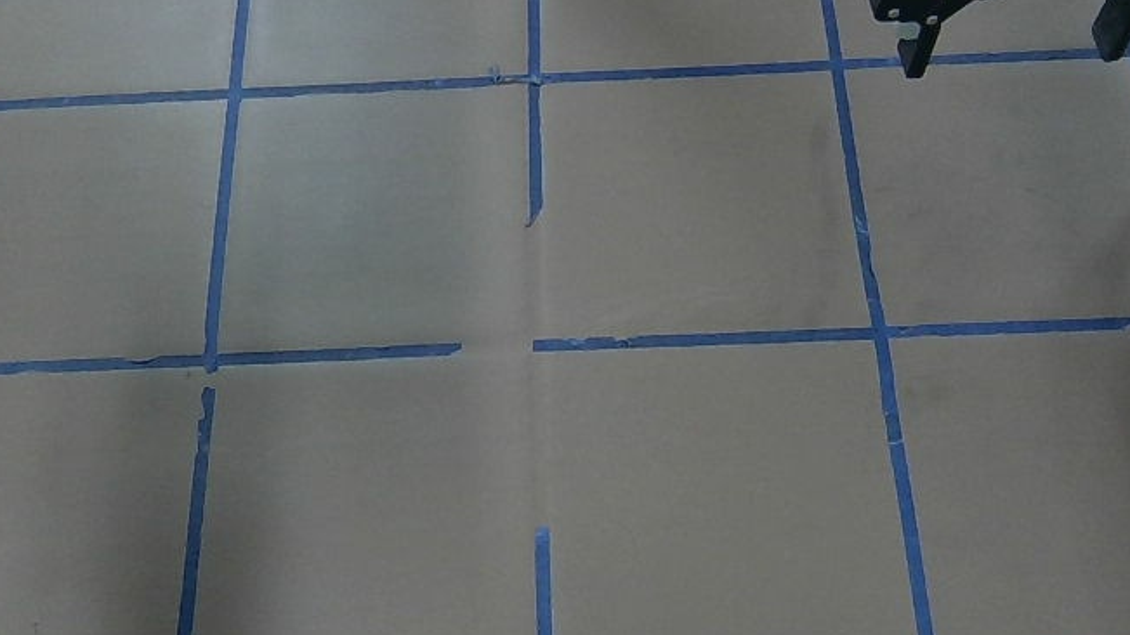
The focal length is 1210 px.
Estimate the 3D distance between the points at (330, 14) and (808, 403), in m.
0.514
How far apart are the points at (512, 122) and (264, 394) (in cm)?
29.4
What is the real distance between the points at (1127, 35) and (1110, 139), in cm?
42.9
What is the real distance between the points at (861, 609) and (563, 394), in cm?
24.8
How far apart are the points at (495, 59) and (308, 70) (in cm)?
15.4
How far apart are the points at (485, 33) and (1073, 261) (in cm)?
49.0
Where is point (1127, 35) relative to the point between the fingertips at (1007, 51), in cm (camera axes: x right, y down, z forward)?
4.5, -0.1, -2.3
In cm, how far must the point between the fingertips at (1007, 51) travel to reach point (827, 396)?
33.4
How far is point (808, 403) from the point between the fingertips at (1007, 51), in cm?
33.9
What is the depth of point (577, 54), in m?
0.988
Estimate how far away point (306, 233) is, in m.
0.939
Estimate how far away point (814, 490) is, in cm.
83.0
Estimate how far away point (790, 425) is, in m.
0.850
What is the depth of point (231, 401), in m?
0.876
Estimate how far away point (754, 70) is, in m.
0.976
